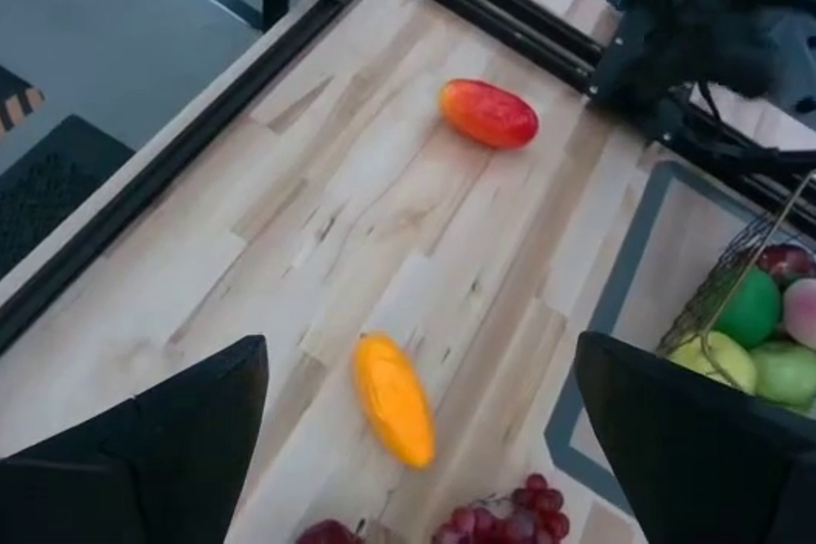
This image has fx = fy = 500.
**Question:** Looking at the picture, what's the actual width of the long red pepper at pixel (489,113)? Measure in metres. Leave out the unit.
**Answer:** 0.064

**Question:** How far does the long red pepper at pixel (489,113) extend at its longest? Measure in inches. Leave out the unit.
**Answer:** 4.5

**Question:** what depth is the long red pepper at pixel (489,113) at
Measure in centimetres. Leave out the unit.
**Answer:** 53.8

